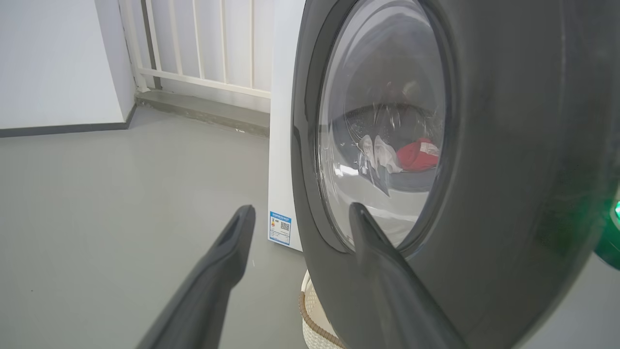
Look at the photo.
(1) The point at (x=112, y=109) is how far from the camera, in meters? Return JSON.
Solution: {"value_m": 1.007}
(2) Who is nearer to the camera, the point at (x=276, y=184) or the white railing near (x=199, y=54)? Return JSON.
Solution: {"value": "point at (x=276, y=184)"}
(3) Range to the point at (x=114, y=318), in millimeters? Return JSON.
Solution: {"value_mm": 462}
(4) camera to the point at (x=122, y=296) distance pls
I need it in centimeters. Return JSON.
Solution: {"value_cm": 49.7}
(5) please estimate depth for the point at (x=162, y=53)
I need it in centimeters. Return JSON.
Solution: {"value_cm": 115.7}
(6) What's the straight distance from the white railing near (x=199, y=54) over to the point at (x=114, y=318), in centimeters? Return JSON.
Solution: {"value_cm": 113.2}
